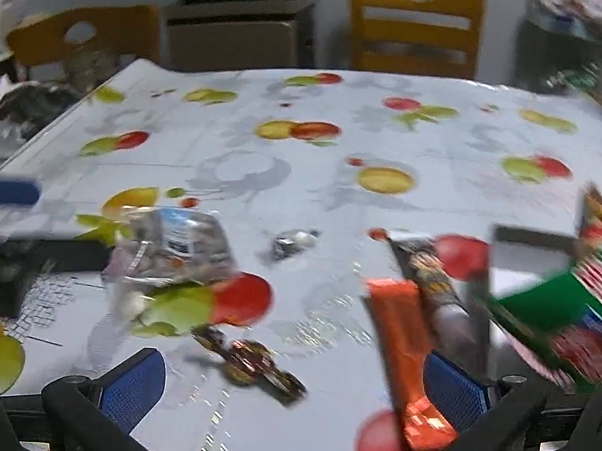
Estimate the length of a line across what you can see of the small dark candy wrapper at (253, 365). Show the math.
True size ≈ 6.8 cm
Endpoints: (197, 342), (306, 388)
Size in the image = sqrt((306 - 197)^2 + (388 - 342)^2) = 118 px
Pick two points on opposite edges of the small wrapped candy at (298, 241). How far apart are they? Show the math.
True size ≈ 3.9 cm
Endpoints: (270, 249), (317, 236)
Size in the image = sqrt((317 - 270)^2 + (249 - 236)^2) = 49 px
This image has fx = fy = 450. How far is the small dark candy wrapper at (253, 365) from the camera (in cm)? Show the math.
Distance = focal length * true size / size in the image = 450 * 6.8 / 118 = 25.9 cm
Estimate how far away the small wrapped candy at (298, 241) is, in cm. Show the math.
Distance = focal length * true size / size in the image = 450 * 3.9 / 49 = 35.8 cm
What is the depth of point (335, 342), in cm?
26.9
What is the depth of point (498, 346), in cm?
21.1
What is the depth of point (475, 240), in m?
0.345
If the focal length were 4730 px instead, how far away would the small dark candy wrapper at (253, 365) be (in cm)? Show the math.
Distance = focal length * true size / size in the image = 4730 * 6.8 / 118 = 272.6 cm
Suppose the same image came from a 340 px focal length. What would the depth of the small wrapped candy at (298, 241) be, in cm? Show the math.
Distance = focal length * true size / size in the image = 340 * 3.9 / 49 = 27.1 cm
